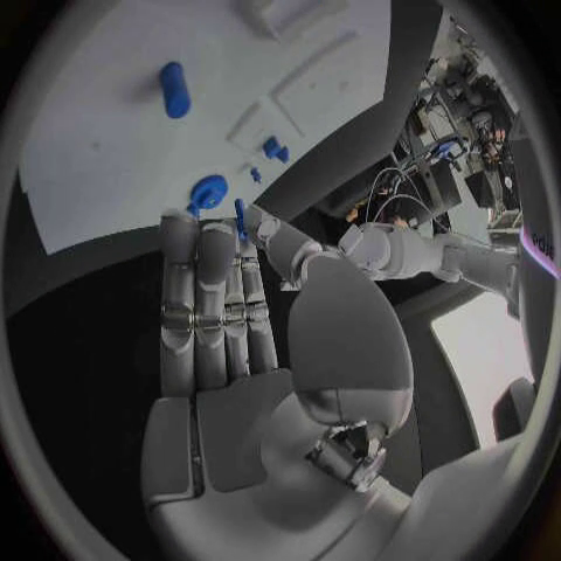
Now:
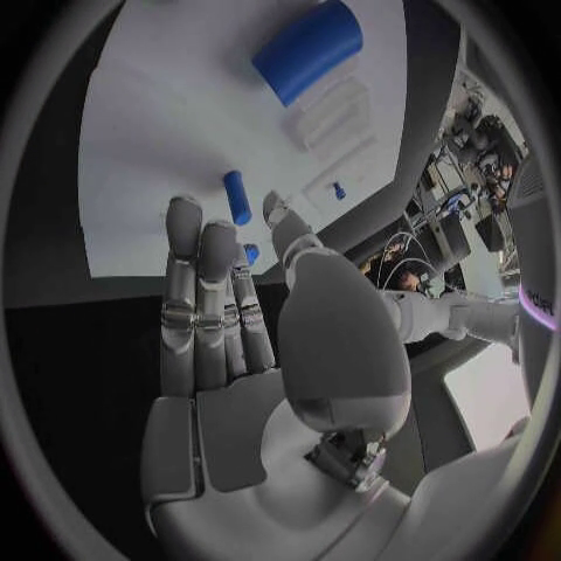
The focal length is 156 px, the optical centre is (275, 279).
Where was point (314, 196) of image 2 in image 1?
[288, 105]
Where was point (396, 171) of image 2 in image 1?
[386, 89]
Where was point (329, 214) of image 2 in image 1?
[308, 134]
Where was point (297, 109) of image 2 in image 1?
out of view
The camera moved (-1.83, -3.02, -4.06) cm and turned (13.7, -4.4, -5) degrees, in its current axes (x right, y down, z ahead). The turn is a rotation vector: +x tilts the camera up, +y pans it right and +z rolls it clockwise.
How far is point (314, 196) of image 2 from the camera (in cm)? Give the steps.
In image 1: (288, 105)
Lens distortion: too large to triangulate
Depth by eye: about 22.1 cm
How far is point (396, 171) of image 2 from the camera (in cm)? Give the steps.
In image 1: (386, 89)
Lens distortion: too large to triangulate
Depth by eye: about 22.8 cm
